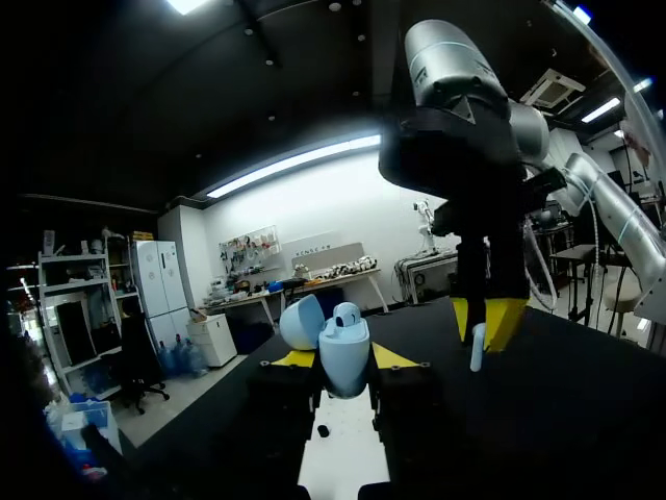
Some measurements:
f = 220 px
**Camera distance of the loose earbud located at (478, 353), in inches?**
Approximately 4.6 in.

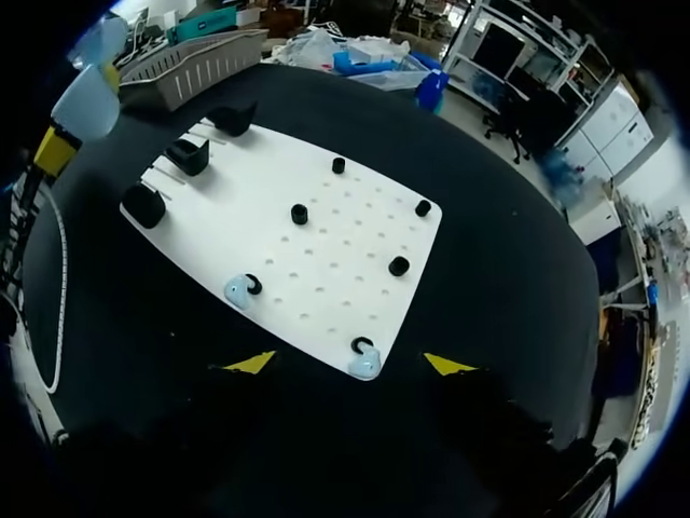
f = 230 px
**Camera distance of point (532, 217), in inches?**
Approximately 9.3 in.

